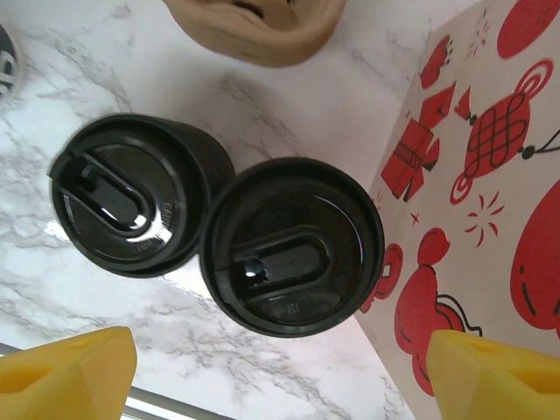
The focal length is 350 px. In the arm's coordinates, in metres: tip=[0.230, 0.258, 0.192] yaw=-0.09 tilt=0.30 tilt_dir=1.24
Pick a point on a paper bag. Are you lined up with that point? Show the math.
Paper bag: at (490, 175)
Where the gripper would land: (272, 276)
Offset right in the image ≈ 0.090 m
Offset up in the image ≈ 0.043 m
Image right, in the arm's axes = (cos(yaw), sin(yaw)) = (cos(-0.09), sin(-0.09)) = (0.996, -0.090)
Image up, in the arm's axes = (-sin(yaw), cos(yaw)) = (0.090, 0.996)
Move = offset right * image right + offset up * image up = 0.090 * (0.996, -0.090) + 0.043 * (0.090, 0.996) = (0.094, 0.035) m
New position = tip + move = (0.230, 0.258) + (0.094, 0.035) = (0.324, 0.293) m
Distance to move = sqrt(0.094^2 + 0.035^2) = 0.100 m
Lined up (within 0.02 m)? 0.100 >= 0.02, so no
